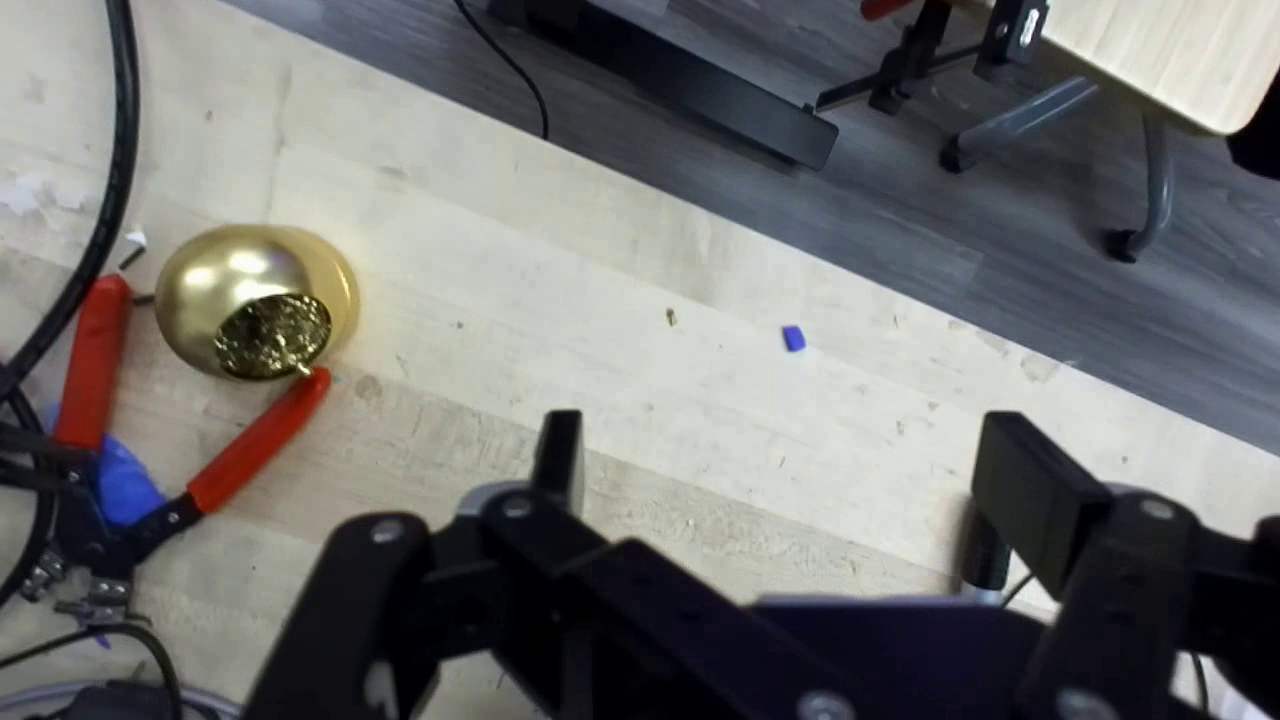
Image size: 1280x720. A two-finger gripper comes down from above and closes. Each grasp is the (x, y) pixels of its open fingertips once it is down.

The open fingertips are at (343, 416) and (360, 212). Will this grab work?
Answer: No

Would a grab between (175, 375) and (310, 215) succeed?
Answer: Yes

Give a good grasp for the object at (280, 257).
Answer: [[236, 400], [284, 204]]

